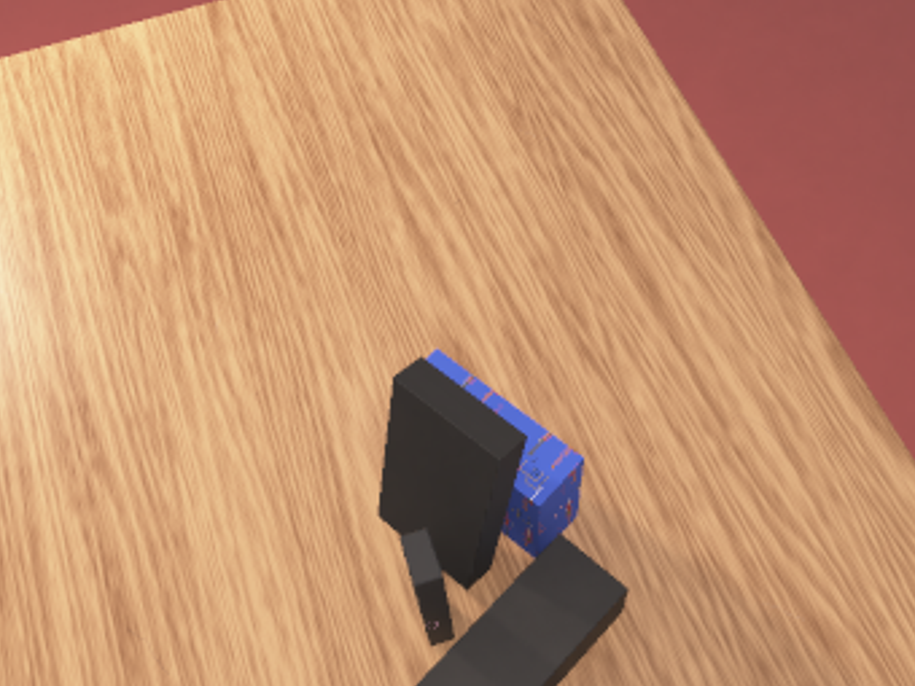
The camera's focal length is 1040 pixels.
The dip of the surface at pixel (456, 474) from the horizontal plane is 75°.
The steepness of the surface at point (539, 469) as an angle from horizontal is 0°.
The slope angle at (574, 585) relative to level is 0°.
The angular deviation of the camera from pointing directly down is 33°.
